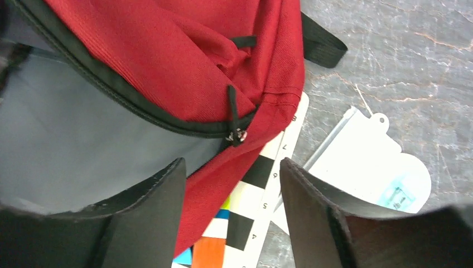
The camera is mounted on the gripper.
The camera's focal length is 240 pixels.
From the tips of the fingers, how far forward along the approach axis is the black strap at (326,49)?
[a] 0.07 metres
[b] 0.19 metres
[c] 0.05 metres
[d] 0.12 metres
b

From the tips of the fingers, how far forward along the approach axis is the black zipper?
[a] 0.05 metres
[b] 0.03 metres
a

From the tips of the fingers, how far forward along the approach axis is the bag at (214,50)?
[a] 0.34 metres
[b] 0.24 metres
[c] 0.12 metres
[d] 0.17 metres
c

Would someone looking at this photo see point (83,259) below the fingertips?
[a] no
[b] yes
b

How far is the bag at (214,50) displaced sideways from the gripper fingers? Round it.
left by 0.02 metres

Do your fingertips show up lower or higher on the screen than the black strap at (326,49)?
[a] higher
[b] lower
b

